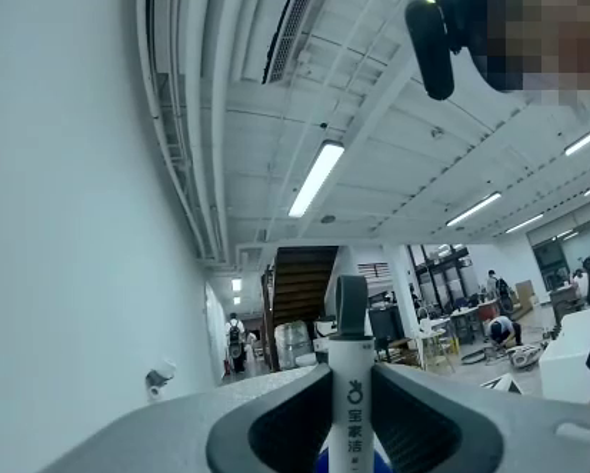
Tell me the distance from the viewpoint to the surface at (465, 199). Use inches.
Roughly 129.8 inches.

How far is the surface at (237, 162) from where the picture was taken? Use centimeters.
Roughly 228.0 centimeters.

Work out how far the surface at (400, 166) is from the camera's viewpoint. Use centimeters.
Roughly 252.1 centimeters.

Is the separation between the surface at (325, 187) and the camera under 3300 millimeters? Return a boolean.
True

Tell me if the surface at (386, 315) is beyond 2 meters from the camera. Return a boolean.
True

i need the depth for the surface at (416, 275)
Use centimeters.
Roughly 452.4 centimeters.

